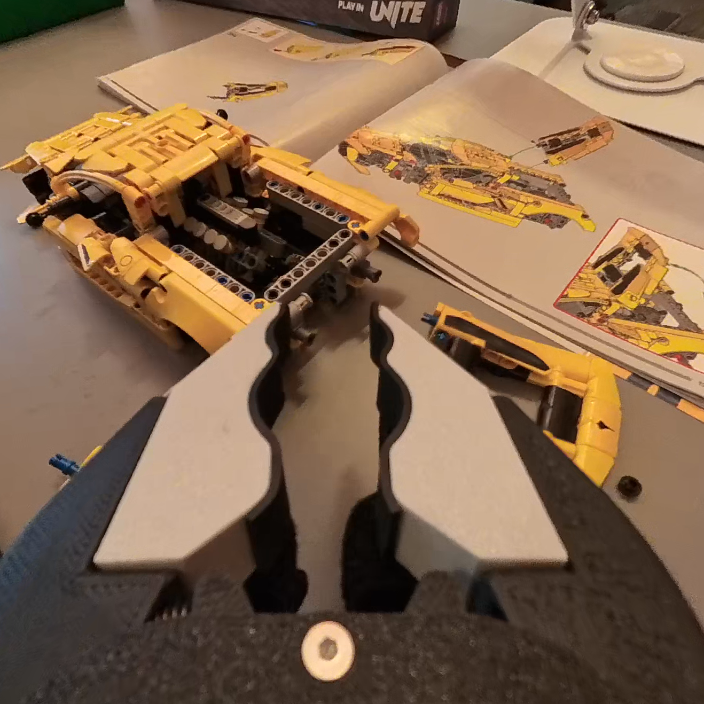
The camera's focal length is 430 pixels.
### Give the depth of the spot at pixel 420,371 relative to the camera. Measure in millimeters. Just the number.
102

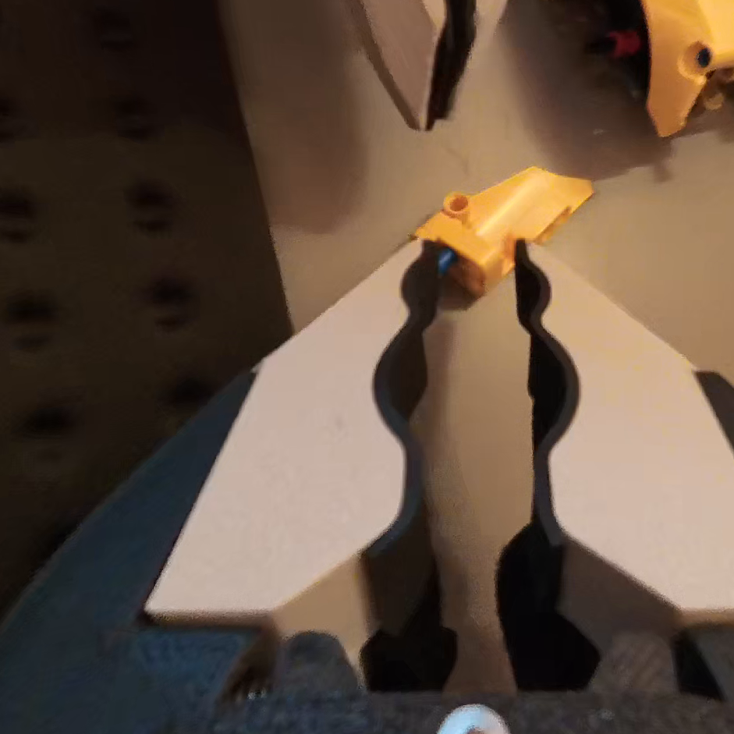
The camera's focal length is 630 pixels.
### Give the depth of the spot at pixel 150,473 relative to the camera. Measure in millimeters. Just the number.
87

